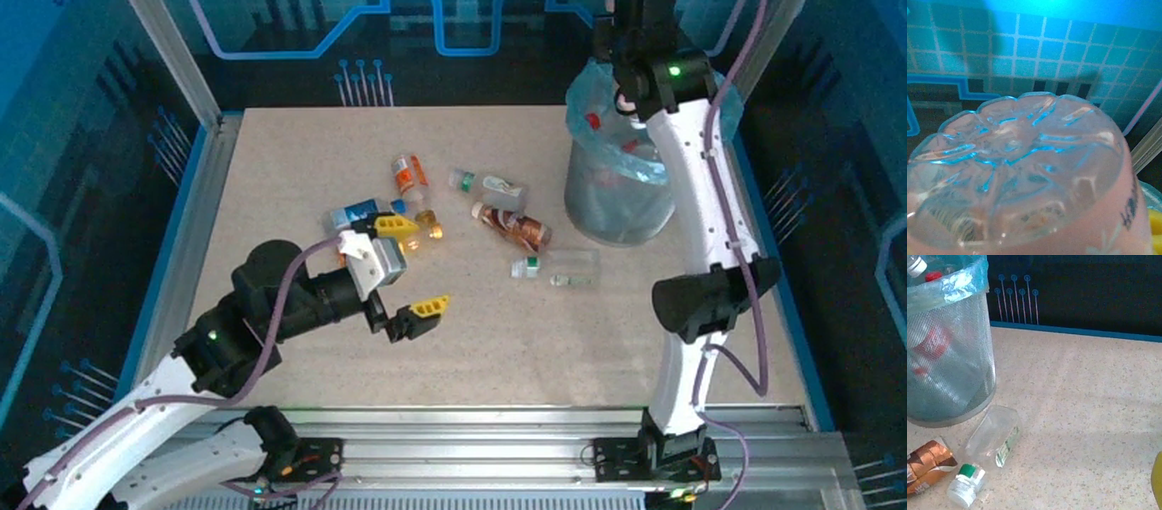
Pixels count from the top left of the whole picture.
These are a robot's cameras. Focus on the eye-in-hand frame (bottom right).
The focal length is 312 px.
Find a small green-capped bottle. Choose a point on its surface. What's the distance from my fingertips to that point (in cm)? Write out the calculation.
Where the fingertips would meet: pixel (995, 467), depth ≈ 9.3 cm
Small green-capped bottle: pixel (964, 483), depth ≈ 44.1 cm
Forward = object depth - fingertip depth = 44.1 - 9.3 = 34.8 cm
Right of the fingertips ≈ -4.0 cm
Down from the fingertips ≈ 15.1 cm
Distance = sqrt(forward^2 + right^2 + down^2) = sqrt(34.8^2 + (-4.0)^2 + 15.1^2) = 38.1 cm
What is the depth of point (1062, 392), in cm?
61.6
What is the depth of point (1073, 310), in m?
0.80
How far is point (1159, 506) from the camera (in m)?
0.09
